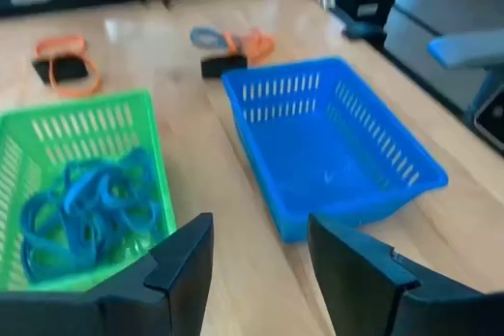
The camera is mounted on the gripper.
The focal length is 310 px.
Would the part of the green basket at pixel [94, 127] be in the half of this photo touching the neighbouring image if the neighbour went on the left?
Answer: yes
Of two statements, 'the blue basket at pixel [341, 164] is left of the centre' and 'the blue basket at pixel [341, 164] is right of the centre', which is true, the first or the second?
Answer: the second
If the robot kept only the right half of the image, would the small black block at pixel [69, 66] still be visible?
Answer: no
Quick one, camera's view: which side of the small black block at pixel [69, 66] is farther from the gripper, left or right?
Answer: left
